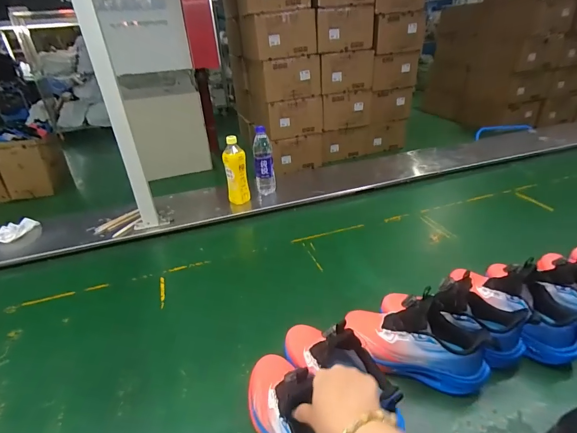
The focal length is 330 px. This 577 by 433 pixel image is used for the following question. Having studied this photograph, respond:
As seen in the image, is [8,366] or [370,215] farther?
[370,215]

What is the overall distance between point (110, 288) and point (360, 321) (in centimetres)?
58.5

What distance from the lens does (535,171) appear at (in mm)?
1276

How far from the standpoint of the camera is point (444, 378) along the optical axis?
20.57 inches

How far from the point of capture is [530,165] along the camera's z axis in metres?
1.307

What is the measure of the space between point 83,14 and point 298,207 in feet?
2.507

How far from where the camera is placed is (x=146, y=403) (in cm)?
54.6

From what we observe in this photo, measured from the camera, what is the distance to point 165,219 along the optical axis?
1.037 m

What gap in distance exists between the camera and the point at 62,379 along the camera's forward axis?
61.5 centimetres

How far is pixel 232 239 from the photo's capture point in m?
1.000

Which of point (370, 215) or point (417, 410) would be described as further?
point (370, 215)

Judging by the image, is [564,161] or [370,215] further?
[564,161]

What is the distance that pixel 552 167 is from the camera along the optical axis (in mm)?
1263

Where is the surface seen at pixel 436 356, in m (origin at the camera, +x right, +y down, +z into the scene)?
(0.229, 0.217, 0.516)

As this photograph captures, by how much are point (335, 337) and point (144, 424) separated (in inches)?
12.94

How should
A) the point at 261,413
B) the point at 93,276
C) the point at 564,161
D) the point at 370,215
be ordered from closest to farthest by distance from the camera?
the point at 261,413
the point at 93,276
the point at 370,215
the point at 564,161

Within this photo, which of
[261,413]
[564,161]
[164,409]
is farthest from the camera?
[564,161]

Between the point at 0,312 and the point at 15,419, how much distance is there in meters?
0.314

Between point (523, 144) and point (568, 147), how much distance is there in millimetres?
401

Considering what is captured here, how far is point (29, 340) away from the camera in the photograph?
26.57 inches

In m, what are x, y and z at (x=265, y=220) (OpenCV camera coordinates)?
(-0.074, 0.014, 1.081)

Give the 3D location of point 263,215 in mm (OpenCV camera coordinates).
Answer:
(-83, -2, 1100)

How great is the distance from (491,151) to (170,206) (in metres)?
1.669
